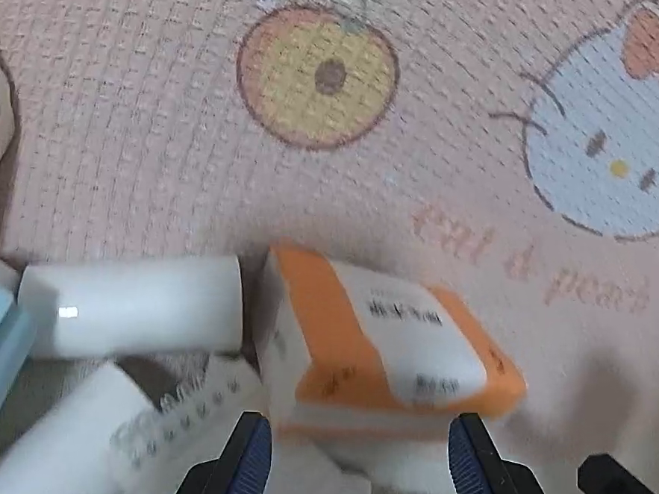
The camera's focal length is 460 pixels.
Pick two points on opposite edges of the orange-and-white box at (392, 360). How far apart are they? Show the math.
Real span ≈ 12.2 cm
Endpoints: (253, 330), (526, 389)
Span in the image = √((526 - 253)² + (389 - 330)²) = 279 px
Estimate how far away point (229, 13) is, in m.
0.144
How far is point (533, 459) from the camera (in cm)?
30.2
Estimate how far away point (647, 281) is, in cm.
29.7
